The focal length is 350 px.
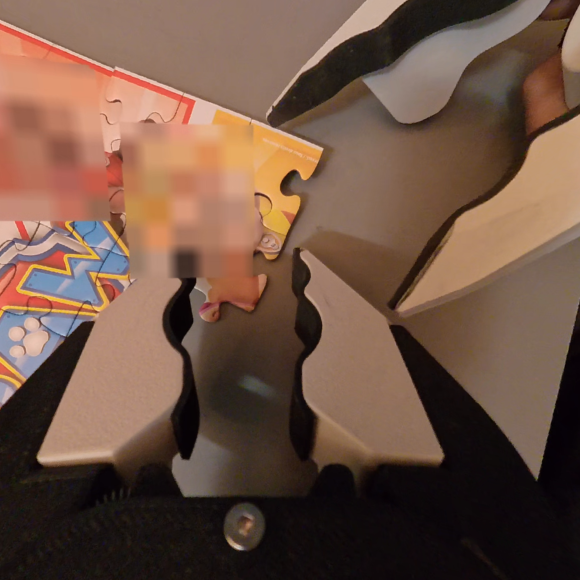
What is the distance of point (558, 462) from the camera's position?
0.19m

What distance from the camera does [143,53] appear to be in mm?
161

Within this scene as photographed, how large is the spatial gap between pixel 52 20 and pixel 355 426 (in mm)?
218

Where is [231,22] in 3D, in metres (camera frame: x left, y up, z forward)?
(0.032, 0.136, 0.173)

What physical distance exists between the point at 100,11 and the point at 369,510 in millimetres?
226

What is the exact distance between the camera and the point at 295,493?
143mm

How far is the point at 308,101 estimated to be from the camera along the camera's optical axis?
0.14m

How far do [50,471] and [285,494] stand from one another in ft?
0.35

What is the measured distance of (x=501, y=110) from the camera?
0.20 metres

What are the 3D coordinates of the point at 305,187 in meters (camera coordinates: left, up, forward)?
(-0.005, 0.049, 0.167)

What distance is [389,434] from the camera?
0.07 m

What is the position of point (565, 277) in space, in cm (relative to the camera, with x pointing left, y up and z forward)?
(-12.9, 0.7, 18.6)

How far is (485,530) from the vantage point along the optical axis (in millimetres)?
58

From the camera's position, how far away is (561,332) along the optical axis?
0.18 m

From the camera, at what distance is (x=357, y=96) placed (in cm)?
18.1
